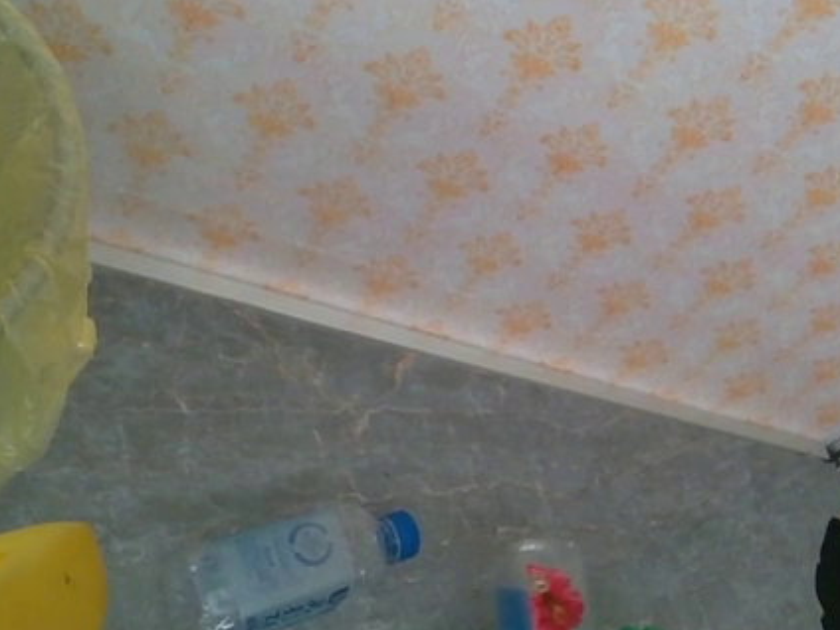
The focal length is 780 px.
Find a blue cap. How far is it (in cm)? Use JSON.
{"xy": [401, 529], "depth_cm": 52.5}
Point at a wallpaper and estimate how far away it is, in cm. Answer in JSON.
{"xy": [668, 98], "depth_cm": 56.1}
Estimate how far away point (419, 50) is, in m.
0.520
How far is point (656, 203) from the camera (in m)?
0.637
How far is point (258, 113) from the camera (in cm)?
54.9
